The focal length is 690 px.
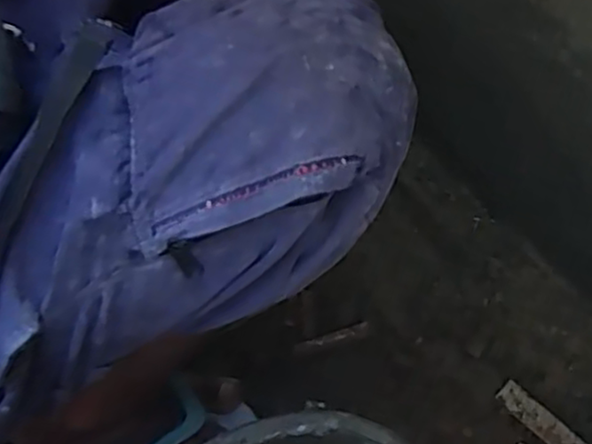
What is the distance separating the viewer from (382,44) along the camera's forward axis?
41.4cm

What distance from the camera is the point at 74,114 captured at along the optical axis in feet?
1.312

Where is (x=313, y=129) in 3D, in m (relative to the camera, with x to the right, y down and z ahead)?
(0.012, -0.051, 0.390)

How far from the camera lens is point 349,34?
1.317 feet

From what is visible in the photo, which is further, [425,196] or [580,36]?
[425,196]

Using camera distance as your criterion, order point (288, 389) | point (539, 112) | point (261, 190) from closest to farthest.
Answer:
point (261, 190), point (539, 112), point (288, 389)

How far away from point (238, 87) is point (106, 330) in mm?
177

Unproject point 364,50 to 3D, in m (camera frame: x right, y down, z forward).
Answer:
(0.041, -0.099, 0.401)

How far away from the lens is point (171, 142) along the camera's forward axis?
1.298ft

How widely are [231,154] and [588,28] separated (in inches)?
8.98

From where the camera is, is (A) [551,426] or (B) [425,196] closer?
(A) [551,426]

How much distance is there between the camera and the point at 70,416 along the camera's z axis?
23.21 inches

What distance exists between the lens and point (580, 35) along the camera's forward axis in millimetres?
414

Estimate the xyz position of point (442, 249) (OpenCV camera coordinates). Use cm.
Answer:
(15.8, 3.0, 72.1)

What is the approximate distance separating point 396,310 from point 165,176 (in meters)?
0.378

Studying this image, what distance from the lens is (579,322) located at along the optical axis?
0.663 metres

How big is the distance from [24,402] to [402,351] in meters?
0.353

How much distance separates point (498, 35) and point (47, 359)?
383mm

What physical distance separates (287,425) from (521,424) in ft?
0.829

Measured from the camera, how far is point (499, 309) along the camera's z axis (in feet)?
2.288

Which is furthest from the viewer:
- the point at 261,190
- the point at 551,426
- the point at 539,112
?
the point at 551,426

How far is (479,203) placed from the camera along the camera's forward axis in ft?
2.408

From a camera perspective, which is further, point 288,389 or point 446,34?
point 288,389
